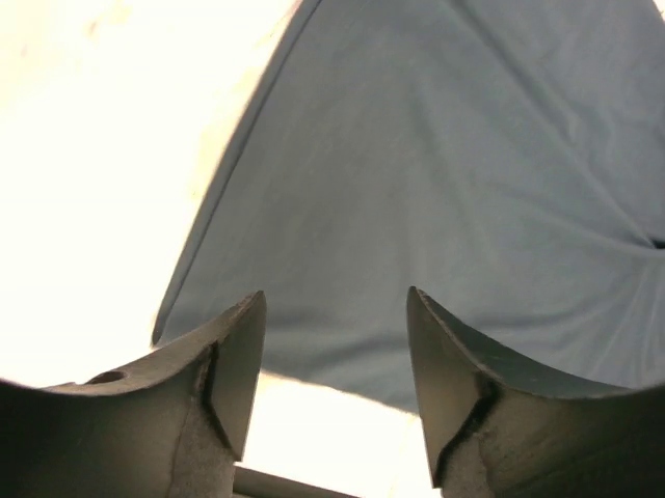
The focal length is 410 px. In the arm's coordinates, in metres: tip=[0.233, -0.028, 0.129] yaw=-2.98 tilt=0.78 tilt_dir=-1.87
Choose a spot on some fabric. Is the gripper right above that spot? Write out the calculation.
Fabric: pixel (464, 150)
Spot straight below the gripper: (257, 245)
Gap right in the picture ≈ 0.160 m
Gap up in the picture ≈ 0.061 m
Picture right, in the arm's axes = (cos(yaw), sin(yaw)) = (cos(-2.98), sin(-2.98)) = (-0.987, -0.161)
Picture up, in the arm's axes = (-sin(yaw), cos(yaw)) = (0.161, -0.987)
Move = gap right × picture right + gap up × picture up = 0.160 × (-0.987, -0.161) + 0.061 × (0.161, -0.987) = (-0.148, -0.086) m
Target = tip + move = (0.233, -0.028) + (-0.148, -0.086) = (0.085, -0.114) m
Length of the move = √((-0.148)² + (-0.086)²) = 0.171 m
Lined up (within 0.02 m)? 0.171 ≥ 0.02, so no
